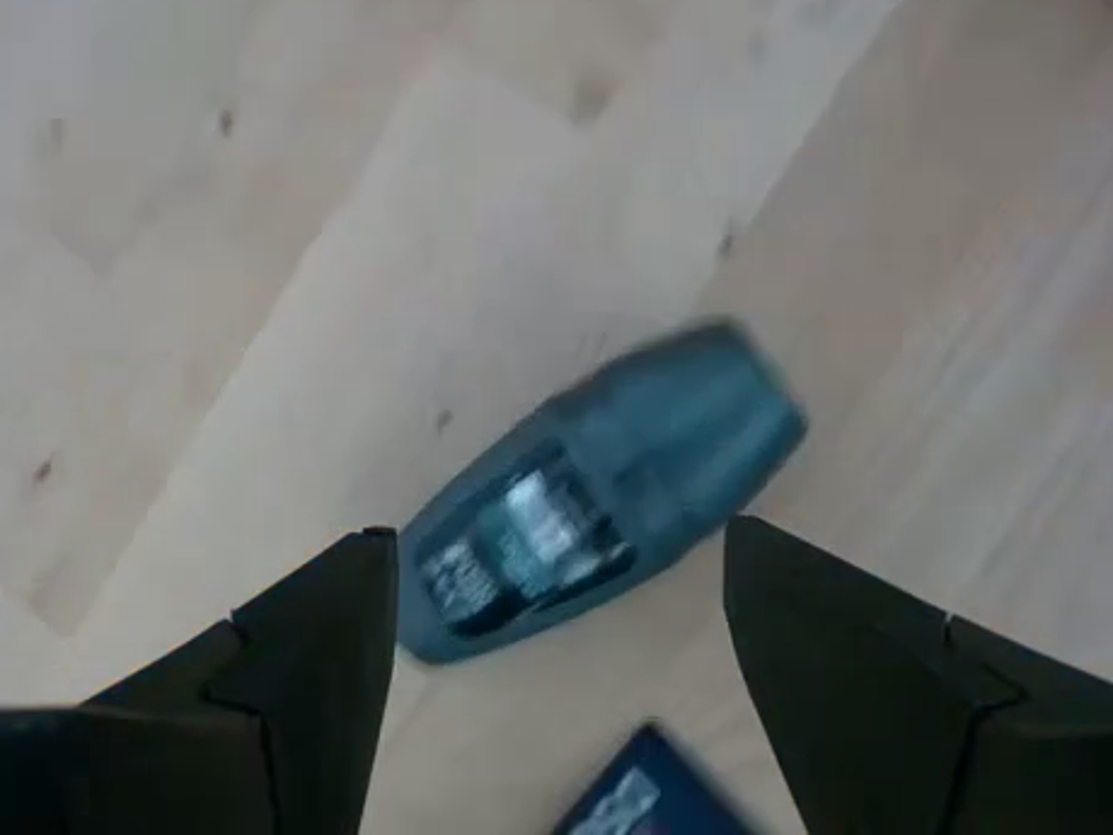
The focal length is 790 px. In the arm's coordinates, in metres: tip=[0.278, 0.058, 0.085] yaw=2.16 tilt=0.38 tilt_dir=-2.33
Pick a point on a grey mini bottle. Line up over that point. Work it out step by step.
Grey mini bottle: at (603, 521)
Going straight down, the gripper lands at: (555, 504)
Gap right in the image ≈ 0.010 m
Gap up in the image ≈ -0.003 m
Image right, in the arm's axes = (cos(yaw), sin(yaw)) = (cos(2.16), sin(2.16)) = (-0.556, 0.831)
Image up, in the arm's axes = (-sin(yaw), cos(yaw)) = (-0.831, -0.556)
Move = gap right × image right + gap up × image up = 0.010 × (-0.556, 0.831) + (-0.003) × (-0.831, -0.556) = (-0.003, 0.010) m
Target = tip + move = (0.278, 0.058) + (-0.003, 0.010) = (0.275, 0.068) m
Distance to move = √((-0.003)² + 0.010²) = 0.010 m
Lined up to begin with (within 0.02 m)? 0.010 < 0.02, so yes
